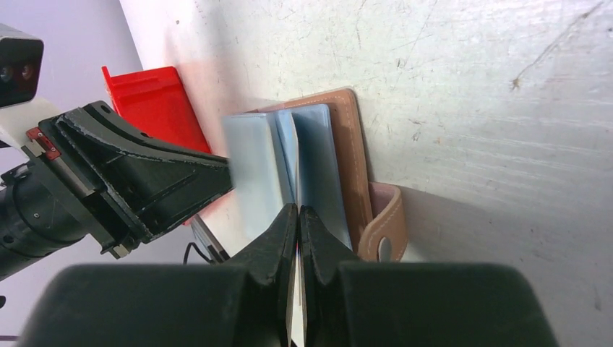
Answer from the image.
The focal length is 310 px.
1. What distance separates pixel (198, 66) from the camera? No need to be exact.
Roughly 30 centimetres.
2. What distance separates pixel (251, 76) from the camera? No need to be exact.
Roughly 21 centimetres.
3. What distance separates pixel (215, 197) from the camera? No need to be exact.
Roughly 24 centimetres.
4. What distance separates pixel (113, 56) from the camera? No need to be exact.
Roughly 65 centimetres.
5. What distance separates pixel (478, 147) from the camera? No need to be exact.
Roughly 9 centimetres.
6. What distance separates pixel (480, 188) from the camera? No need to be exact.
Roughly 9 centimetres.
